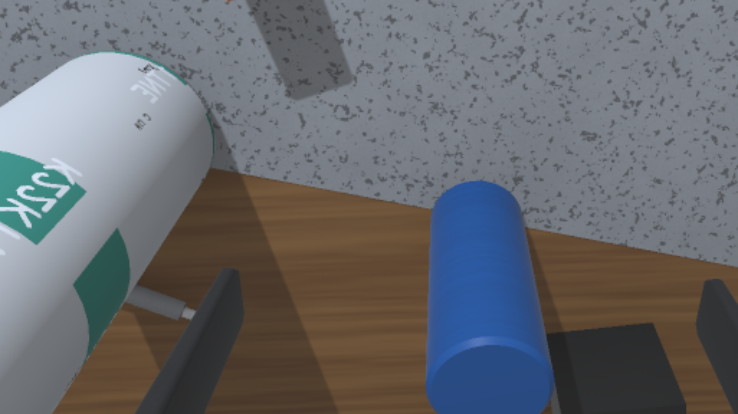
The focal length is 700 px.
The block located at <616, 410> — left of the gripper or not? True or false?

false

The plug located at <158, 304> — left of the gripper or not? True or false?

true

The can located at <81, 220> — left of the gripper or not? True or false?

true

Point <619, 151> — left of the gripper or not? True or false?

false

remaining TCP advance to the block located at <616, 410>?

about 0.059 meters

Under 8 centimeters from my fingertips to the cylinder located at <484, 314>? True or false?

true

